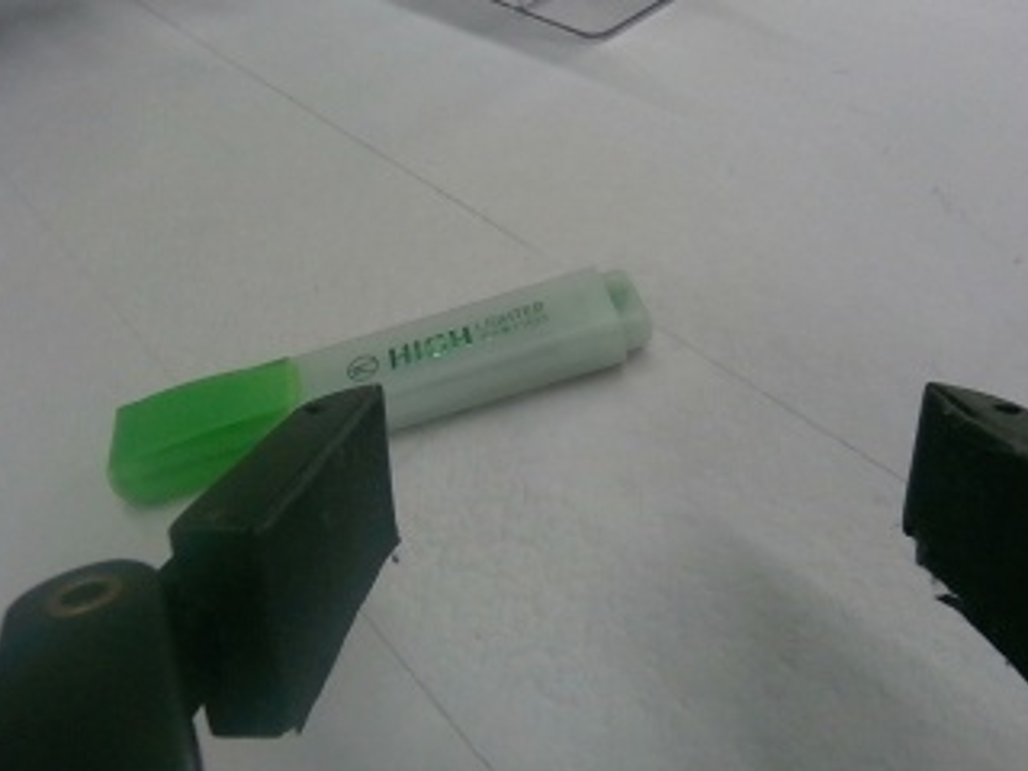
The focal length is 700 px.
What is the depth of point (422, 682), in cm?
12.7
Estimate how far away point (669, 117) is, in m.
0.23
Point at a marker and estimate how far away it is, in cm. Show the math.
Position in the image: (528, 338)
Opposite edges: (111, 461), (640, 302)
Size in the image = √((640 - 111)² + (461 - 302)²) = 552 px
Physical size ≈ 11.9 cm
Depth = focal length × physical size / size in the image = 700 × 11.9 / 552 = 15.1 cm
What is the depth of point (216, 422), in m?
0.15
